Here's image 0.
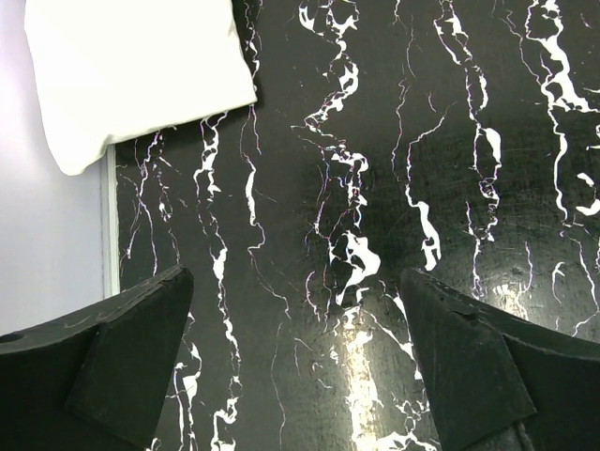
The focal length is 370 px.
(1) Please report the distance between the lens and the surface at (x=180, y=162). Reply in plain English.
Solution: Roughly 13.7in from the viewpoint.
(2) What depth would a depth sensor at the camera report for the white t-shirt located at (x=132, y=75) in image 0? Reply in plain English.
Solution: About 13.0in from the camera.
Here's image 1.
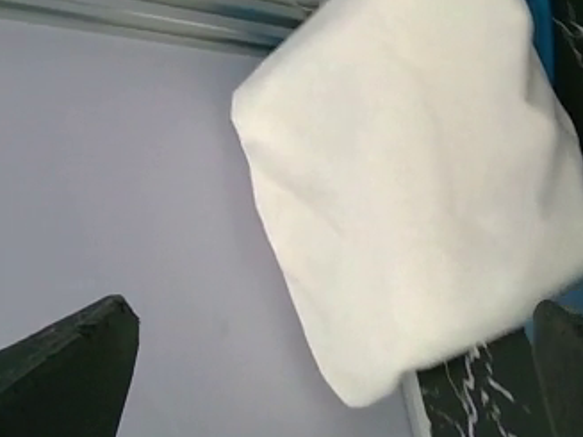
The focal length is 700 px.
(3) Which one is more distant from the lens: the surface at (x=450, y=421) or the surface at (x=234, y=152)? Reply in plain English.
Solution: The more distant is the surface at (x=234, y=152).
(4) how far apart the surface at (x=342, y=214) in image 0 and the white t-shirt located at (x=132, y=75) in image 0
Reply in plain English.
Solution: Close to 9.0in.
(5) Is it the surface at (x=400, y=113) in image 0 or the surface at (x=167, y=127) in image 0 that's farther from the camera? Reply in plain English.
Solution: The surface at (x=167, y=127) in image 0.
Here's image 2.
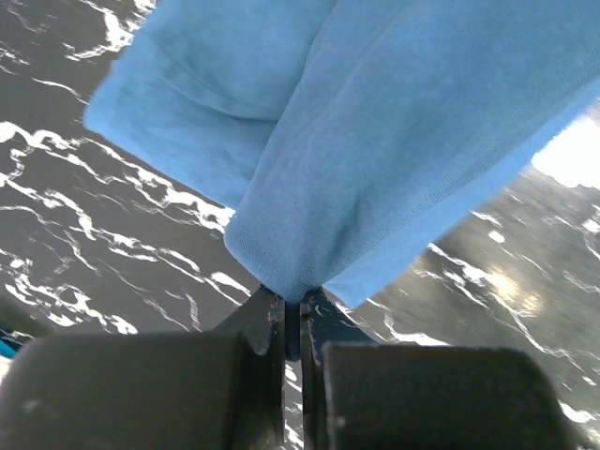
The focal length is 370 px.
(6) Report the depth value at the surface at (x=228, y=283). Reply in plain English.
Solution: Somewhere near 12.3in.
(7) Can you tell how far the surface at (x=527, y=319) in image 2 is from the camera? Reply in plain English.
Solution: The surface at (x=527, y=319) in image 2 sits about 10.4in away.
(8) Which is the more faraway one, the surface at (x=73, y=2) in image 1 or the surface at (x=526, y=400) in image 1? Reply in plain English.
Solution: That's the surface at (x=73, y=2) in image 1.
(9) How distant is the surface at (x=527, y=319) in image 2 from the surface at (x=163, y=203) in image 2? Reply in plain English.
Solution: Just about 11.6in.
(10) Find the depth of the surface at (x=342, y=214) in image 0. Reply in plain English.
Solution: Looks like 11.7in.
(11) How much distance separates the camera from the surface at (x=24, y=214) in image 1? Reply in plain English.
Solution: Around 15.0in.
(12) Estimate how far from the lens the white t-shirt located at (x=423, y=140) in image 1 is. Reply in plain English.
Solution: I'd say 13.5in.
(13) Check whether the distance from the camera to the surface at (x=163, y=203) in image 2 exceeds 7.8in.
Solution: Yes.
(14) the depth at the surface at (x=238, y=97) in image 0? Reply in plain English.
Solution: The surface at (x=238, y=97) in image 0 sits about 12.7in away.
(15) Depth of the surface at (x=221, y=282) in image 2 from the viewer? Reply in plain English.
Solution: Around 12.3in.
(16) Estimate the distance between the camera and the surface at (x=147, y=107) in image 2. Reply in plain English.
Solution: Close to 9.9in.
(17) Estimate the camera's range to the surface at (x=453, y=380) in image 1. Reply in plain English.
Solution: Looks like 15.2in.
